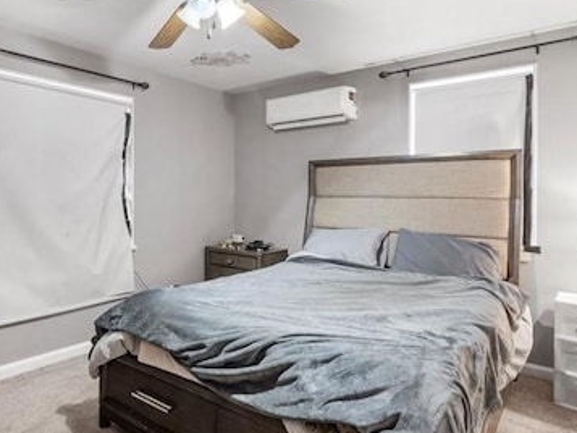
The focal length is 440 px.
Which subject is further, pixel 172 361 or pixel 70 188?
pixel 70 188

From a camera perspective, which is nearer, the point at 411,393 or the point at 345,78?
the point at 411,393

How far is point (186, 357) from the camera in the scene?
1866 millimetres

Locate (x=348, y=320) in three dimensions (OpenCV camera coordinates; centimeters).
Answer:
(25, 47, 213)

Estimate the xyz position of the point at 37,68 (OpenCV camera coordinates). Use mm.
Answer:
(-1867, -1104, 2994)

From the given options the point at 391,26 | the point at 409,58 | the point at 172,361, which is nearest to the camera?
the point at 172,361

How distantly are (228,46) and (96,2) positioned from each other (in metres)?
1.13

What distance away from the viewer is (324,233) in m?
3.91

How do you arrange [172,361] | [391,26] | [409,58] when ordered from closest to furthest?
[172,361] → [391,26] → [409,58]

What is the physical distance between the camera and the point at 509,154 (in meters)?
3.53

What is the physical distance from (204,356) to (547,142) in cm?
290

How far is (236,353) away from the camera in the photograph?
1.75 metres

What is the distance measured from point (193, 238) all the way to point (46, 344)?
1.71 metres

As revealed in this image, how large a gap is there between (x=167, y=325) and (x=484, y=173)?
269 centimetres

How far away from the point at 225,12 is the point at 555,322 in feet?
9.05

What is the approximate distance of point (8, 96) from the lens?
9.18 ft

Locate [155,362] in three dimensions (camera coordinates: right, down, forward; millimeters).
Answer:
(-626, 680, 2027)

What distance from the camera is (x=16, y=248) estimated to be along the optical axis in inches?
114

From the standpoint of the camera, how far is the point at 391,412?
1.43m

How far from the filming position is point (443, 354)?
1.71 metres

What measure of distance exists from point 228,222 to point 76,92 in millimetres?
2190

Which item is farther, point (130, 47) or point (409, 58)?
point (409, 58)

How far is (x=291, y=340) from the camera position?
1.76 meters
